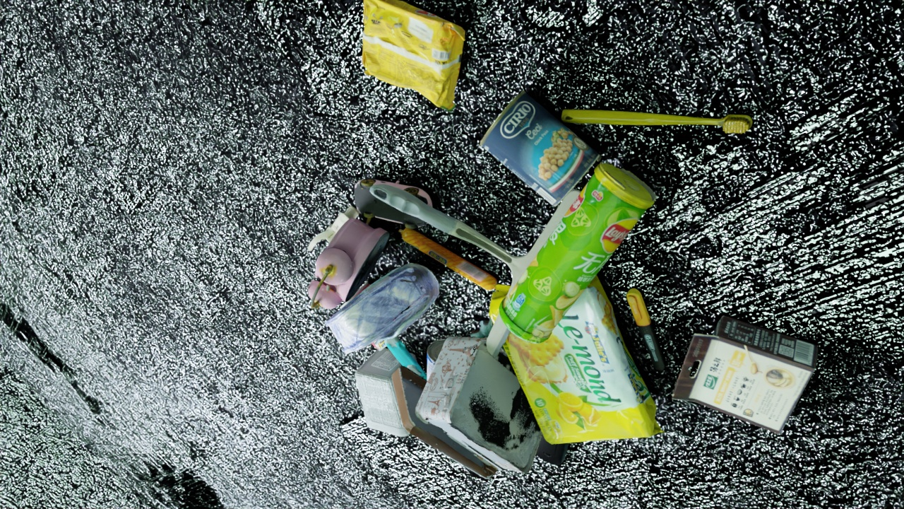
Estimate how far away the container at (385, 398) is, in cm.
108.6
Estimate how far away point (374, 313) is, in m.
0.985
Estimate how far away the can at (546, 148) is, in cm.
70.9
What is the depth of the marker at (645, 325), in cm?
80.8
